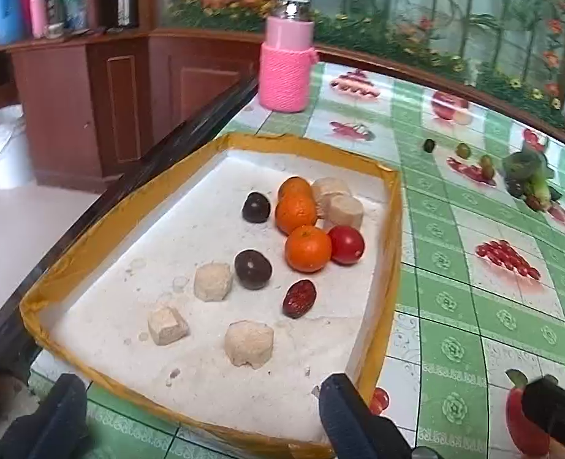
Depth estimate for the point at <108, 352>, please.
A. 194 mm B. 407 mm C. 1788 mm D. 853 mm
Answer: A
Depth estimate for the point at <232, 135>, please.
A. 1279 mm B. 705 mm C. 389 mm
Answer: C
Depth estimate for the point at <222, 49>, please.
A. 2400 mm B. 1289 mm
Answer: B
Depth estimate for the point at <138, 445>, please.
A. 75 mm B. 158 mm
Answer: B
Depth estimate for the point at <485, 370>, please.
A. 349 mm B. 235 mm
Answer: B
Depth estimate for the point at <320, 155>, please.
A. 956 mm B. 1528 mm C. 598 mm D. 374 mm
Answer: D
